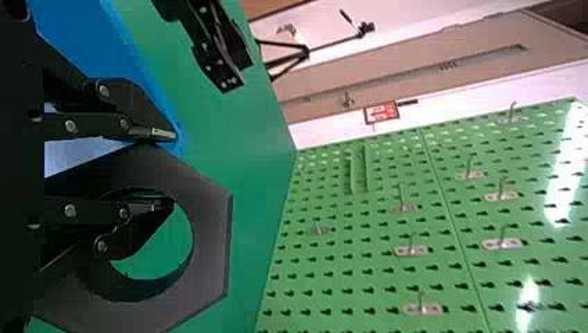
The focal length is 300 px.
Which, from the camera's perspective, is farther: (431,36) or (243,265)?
(431,36)

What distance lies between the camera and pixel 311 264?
812 millimetres

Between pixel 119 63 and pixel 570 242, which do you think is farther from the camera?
pixel 570 242

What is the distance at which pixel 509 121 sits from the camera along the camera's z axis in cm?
101.7

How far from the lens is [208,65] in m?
0.280

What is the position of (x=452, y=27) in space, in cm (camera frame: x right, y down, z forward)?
(120.5, -109.1, 227.2)

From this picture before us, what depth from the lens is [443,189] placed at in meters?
0.873

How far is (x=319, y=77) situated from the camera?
2.267 metres

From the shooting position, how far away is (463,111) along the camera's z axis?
1.328m

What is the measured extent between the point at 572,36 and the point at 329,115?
134.6 centimetres

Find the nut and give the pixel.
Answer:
[208, 243]

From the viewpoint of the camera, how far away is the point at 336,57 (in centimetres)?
252.6

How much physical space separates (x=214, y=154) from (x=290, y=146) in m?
0.574

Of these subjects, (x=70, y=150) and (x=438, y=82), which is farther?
(x=438, y=82)

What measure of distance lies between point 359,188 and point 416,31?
200.0cm

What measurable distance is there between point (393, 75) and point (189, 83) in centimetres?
156.9

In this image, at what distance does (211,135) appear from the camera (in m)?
0.686

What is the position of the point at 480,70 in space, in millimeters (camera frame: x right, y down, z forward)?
(1001, -537, 1604)
